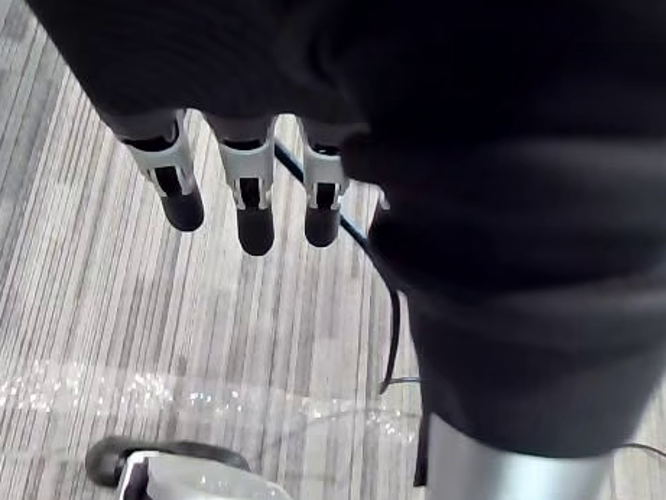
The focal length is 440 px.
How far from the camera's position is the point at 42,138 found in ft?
1.95

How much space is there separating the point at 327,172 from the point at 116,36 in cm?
8.6

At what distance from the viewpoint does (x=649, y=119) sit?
0.05 metres

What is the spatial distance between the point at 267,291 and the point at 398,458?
0.32 meters

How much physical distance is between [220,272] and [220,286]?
0.070 ft

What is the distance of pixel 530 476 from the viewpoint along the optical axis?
6.8 cm

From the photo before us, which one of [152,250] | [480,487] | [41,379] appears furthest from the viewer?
[152,250]

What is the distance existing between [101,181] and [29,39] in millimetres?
228

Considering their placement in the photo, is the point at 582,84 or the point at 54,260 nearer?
the point at 582,84

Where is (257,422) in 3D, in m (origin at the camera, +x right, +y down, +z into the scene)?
(-0.104, 0.239, 0.576)

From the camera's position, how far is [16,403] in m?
0.49

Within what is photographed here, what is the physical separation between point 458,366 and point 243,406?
22.19 inches

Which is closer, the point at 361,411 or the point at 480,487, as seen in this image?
the point at 480,487

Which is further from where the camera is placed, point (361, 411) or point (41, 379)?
point (361, 411)

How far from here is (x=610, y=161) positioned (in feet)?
0.17

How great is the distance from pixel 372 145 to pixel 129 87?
0.174 ft

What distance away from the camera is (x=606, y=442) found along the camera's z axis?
0.216ft

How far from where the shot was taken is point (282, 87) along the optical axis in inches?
3.23

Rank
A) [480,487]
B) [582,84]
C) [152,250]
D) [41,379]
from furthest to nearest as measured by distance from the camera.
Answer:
[152,250] > [41,379] > [480,487] > [582,84]

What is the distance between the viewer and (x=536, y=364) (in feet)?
0.20

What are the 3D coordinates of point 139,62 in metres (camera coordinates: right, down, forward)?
(-0.035, -0.033, 0.081)

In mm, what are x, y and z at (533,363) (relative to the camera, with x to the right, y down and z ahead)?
(28, 16, 61)

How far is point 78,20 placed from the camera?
0.246 feet
